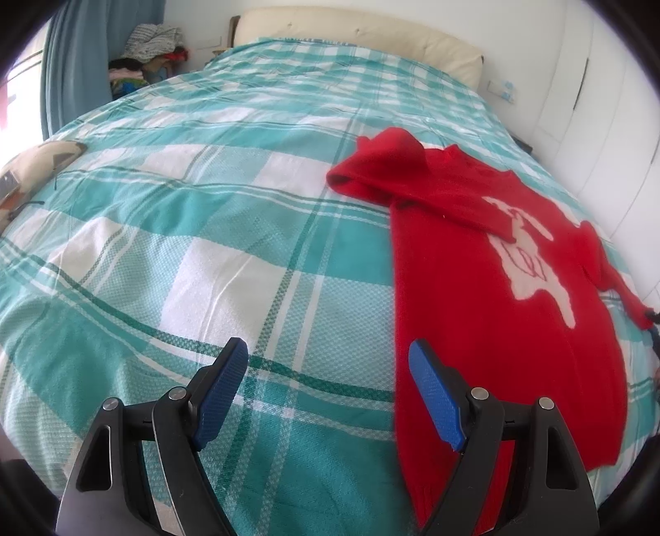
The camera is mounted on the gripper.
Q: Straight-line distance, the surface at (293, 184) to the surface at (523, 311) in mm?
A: 247 millimetres.
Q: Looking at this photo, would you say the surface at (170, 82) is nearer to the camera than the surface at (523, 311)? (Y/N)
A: N.
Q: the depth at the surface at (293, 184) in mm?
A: 250 millimetres.
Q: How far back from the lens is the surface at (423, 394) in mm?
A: 94 millimetres.
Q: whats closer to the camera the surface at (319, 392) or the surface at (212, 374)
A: The surface at (212, 374).
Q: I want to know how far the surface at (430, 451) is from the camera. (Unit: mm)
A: 100 millimetres.
